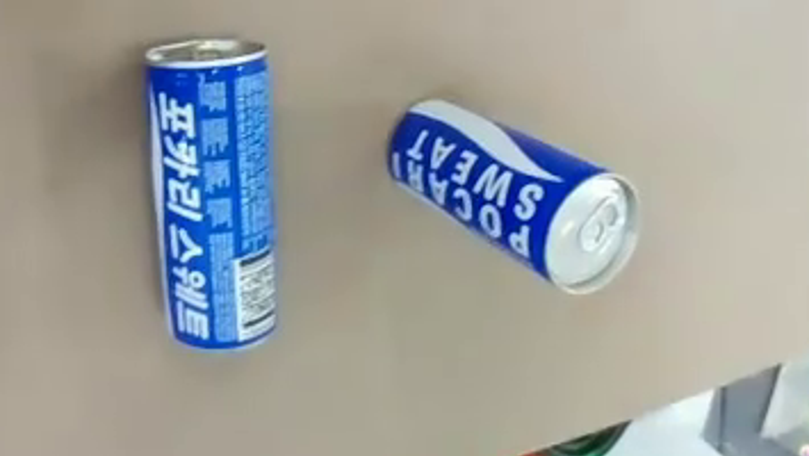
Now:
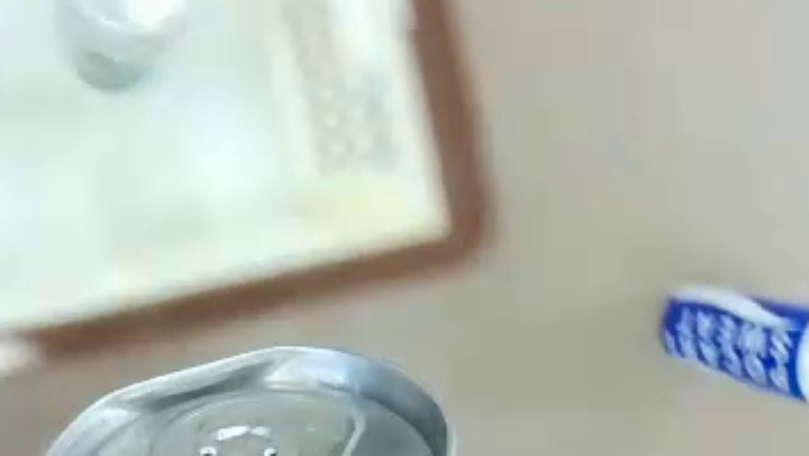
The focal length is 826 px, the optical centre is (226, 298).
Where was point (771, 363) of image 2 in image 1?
[512, 218]
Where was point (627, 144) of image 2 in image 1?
out of view
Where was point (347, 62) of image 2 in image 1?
out of view
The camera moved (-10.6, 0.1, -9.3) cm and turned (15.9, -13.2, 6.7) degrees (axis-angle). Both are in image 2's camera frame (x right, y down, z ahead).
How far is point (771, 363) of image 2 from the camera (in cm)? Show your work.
Same point in image 1: (512, 218)
Lens distortion: too large to triangulate
Estimated depth ≈ 38.1 cm
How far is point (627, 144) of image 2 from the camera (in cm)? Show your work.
Same point in image 1: out of view, so can't triangulate
Estimated depth ≈ 46.8 cm
